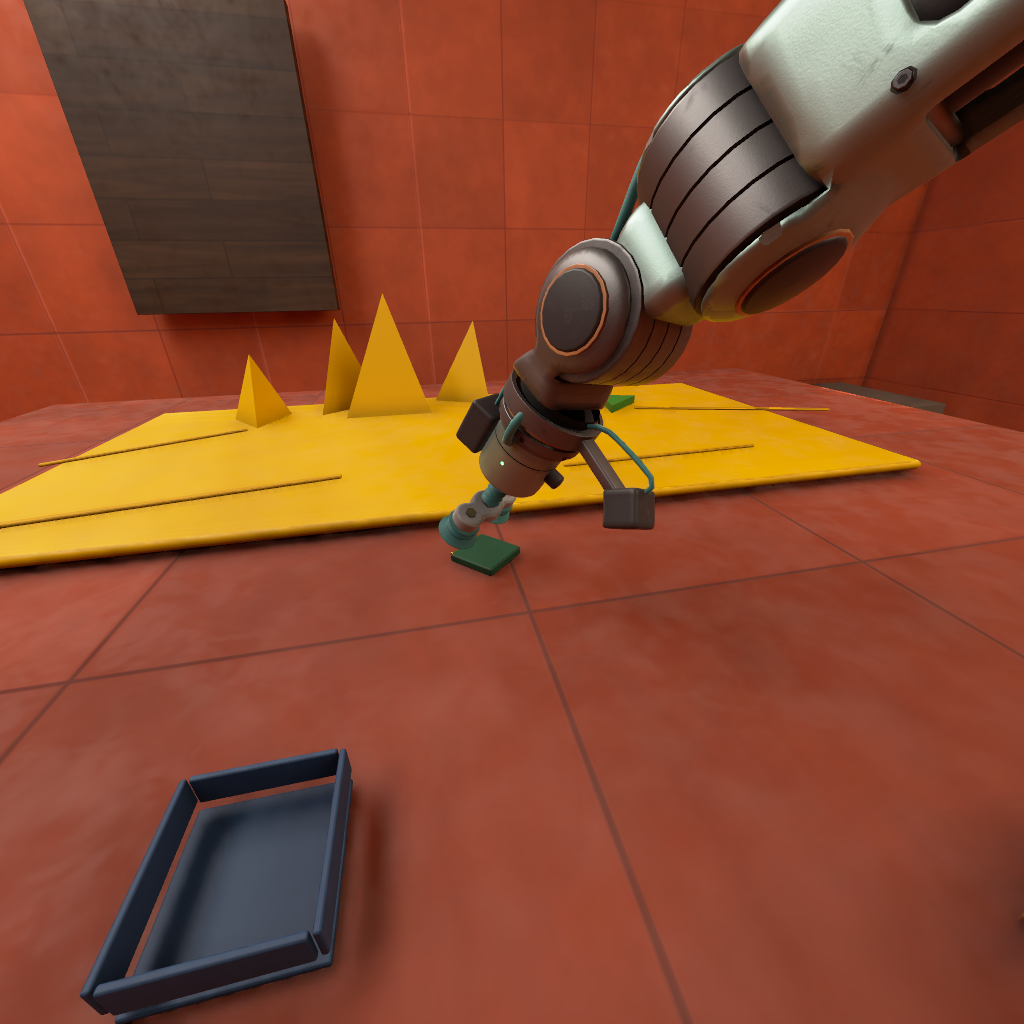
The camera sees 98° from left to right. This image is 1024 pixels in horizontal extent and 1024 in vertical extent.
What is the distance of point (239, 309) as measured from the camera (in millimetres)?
1421

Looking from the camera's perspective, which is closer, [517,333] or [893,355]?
[517,333]

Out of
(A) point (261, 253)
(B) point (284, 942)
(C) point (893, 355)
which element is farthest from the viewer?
(C) point (893, 355)

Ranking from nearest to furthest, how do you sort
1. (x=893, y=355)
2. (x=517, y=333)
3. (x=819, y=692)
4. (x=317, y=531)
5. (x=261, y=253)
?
1. (x=819, y=692)
2. (x=317, y=531)
3. (x=261, y=253)
4. (x=517, y=333)
5. (x=893, y=355)

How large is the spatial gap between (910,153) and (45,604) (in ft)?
1.880

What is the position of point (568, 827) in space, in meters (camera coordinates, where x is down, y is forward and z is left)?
(0.142, 0.198, -0.025)

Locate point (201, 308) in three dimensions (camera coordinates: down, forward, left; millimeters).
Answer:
(-649, 1399, 990)

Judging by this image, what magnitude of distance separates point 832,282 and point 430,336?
174.9cm

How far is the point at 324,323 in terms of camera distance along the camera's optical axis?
1.575 meters

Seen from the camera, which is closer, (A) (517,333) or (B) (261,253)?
(B) (261,253)

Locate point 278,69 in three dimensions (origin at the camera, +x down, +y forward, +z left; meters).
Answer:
(-1.212, 1.202, 0.640)

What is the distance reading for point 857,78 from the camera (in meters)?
0.133

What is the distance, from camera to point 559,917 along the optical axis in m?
0.169

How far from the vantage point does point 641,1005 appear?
0.148 metres

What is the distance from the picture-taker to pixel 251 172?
1.283 meters

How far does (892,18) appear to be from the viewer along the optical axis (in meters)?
0.125

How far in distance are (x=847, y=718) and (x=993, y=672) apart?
4.57 inches

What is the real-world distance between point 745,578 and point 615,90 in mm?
1825

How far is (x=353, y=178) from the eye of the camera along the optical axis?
1415mm

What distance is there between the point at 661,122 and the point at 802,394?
1007 millimetres

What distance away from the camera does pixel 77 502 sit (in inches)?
18.85

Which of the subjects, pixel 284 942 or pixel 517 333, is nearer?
pixel 284 942

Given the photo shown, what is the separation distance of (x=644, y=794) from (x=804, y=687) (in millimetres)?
129
